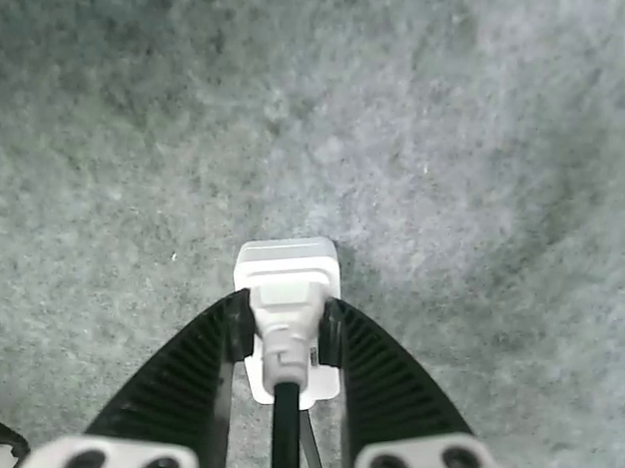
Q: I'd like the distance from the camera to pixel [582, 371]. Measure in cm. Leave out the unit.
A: 14.3
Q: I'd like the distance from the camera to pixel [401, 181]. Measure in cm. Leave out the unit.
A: 11.7
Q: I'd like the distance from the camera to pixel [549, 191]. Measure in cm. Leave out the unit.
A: 11.4
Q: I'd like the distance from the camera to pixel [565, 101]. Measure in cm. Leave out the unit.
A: 10.4
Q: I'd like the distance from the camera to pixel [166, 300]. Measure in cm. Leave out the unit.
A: 14.6
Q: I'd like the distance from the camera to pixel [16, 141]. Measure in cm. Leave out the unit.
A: 12.3
